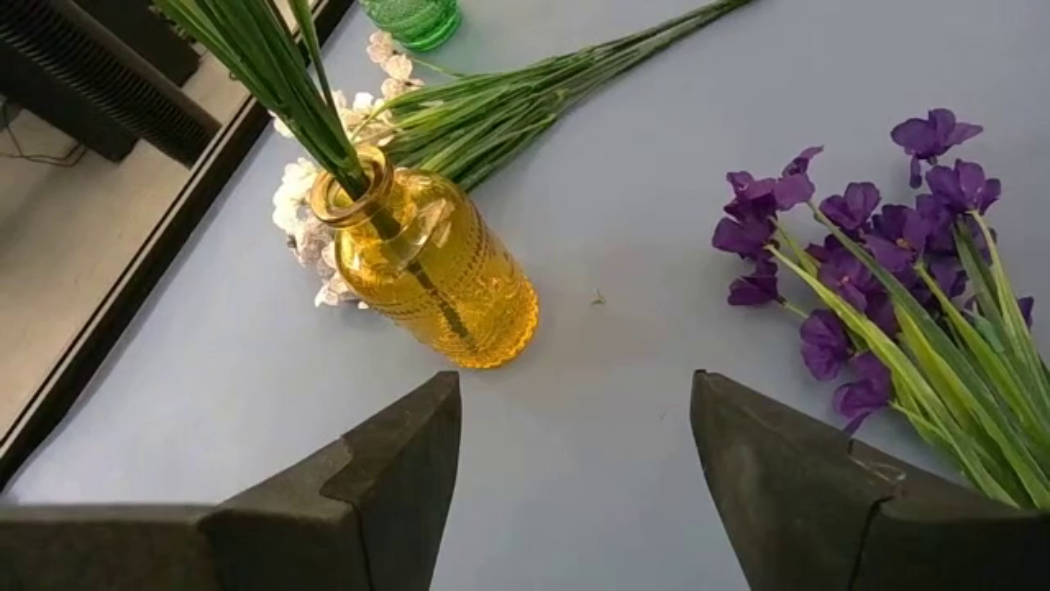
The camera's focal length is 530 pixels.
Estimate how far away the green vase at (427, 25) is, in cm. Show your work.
Physical size ≈ 6.2 cm
Opposite edges: (376, 25), (458, 25)
Size in the image = 458 − 376 = 82 px
Depth = focal length × physical size ÷ size in the image = 530 × 6.2 ÷ 82 = 40.1 cm
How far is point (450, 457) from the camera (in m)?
0.095
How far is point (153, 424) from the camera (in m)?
0.353
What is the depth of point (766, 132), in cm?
28.6
